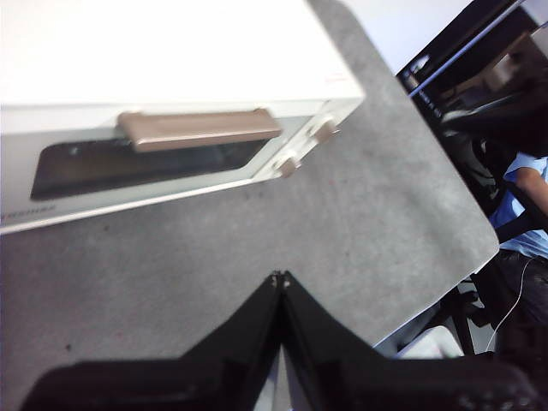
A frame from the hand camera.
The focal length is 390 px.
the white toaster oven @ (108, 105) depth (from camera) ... 245 millimeters.
